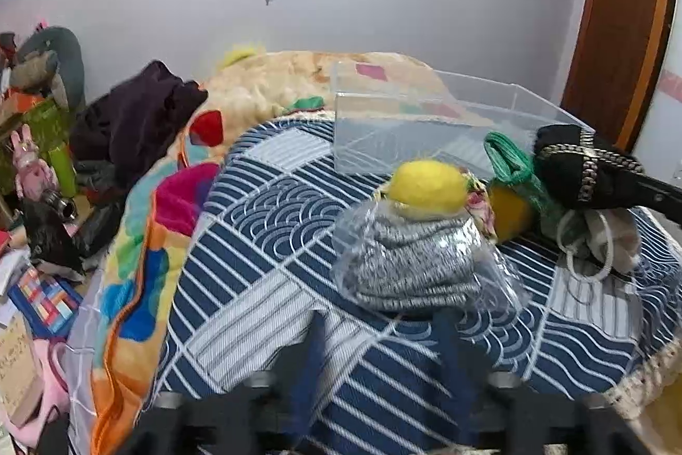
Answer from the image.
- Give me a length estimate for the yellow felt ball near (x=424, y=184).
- 4.7 cm
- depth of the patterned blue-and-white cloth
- 18.0 cm
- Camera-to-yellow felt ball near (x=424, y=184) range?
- 18.2 cm
